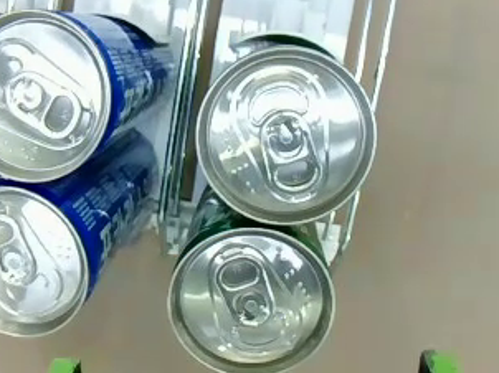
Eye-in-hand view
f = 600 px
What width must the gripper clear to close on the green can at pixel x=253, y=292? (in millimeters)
Looks like 51 mm.

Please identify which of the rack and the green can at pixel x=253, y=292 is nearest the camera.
It looks like the green can is nearer.

